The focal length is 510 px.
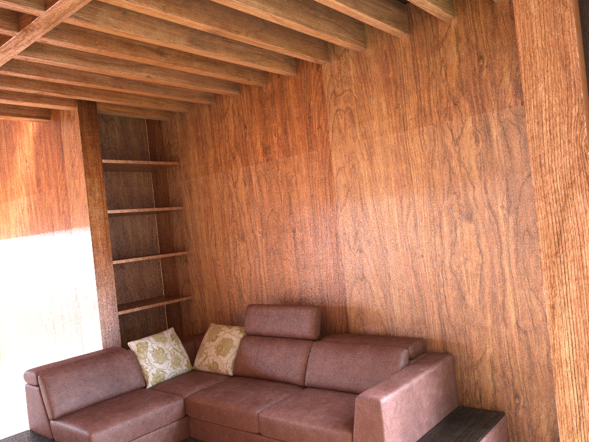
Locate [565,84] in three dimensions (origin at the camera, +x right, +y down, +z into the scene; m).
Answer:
(0.48, -0.25, 0.93)

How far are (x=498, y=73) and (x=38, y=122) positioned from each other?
3.36 meters

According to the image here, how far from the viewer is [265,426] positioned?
107 inches

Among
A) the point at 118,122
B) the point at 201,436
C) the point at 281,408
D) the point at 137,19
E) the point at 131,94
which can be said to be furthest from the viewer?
the point at 118,122

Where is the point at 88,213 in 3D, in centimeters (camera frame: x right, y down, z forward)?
(-154, -8, 367)

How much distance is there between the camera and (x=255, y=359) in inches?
132

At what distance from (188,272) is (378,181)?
6.60 feet

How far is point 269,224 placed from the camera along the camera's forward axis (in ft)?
12.1

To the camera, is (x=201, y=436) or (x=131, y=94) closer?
(x=201, y=436)

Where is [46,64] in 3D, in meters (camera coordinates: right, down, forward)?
(-1.51, -0.93, 2.99)

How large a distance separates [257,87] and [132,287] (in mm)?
2011

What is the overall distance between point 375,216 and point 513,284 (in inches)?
34.8

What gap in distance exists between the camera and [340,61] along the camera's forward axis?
321cm

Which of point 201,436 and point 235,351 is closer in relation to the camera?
point 201,436

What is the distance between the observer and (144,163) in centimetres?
405

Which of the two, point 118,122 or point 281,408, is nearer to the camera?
point 281,408

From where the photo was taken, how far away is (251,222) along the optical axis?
12.5ft

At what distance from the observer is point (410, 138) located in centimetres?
294

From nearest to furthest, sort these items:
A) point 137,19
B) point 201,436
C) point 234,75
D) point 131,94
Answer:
point 137,19, point 201,436, point 234,75, point 131,94

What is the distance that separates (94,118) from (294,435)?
8.70ft

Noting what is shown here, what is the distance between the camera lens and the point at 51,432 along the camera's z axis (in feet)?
9.83

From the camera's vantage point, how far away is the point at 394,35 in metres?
2.90

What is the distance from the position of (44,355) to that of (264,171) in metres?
2.48
